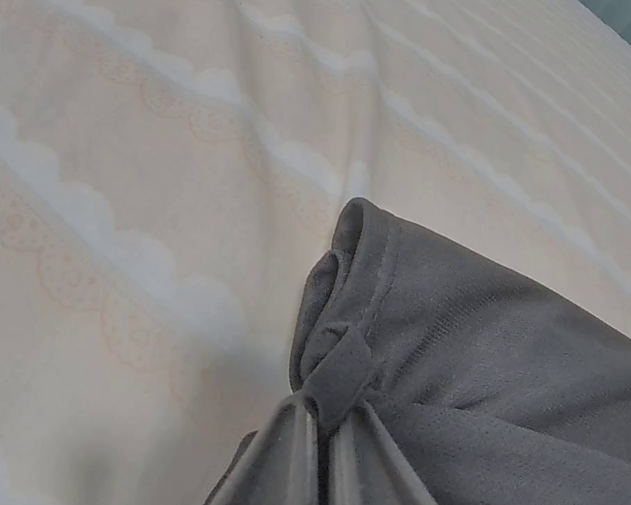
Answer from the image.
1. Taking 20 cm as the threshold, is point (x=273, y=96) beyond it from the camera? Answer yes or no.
no
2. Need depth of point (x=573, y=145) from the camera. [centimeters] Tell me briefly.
The range from the camera to point (x=573, y=145) is 24.4 cm.
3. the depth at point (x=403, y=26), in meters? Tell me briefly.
In this image, the depth of point (x=403, y=26) is roughly 0.235 m.
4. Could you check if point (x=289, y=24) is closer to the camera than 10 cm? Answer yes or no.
no
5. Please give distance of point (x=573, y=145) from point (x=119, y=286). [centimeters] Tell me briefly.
The real-world distance between point (x=573, y=145) and point (x=119, y=286) is approximately 31.8 cm.
